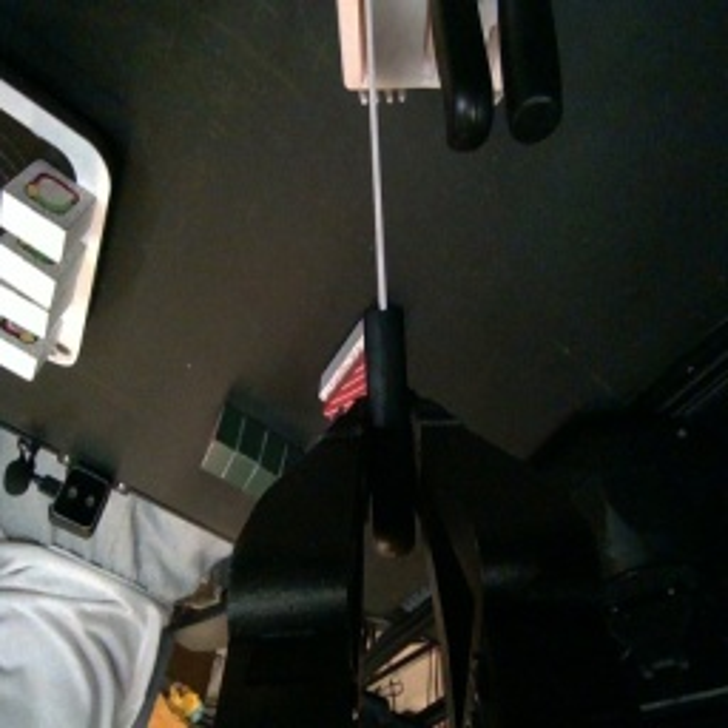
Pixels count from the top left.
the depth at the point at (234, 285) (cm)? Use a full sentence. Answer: From the look of it, the point at (234, 285) is 36.2 centimetres from the camera.
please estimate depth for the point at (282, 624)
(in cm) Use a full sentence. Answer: In this image, the depth of the point at (282, 624) is roughly 7.1 centimetres.
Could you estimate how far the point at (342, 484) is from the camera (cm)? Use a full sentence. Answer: The camera sees the point at (342, 484) at a depth of 9.0 centimetres.
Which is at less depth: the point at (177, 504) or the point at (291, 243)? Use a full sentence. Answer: In this photo, of the point at (177, 504) and the point at (291, 243), the one closer to the camera is the point at (291, 243).
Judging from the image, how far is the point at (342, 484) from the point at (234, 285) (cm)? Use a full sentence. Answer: Measured point to point, the point at (342, 484) and the point at (234, 285) are 29.8 centimetres apart.
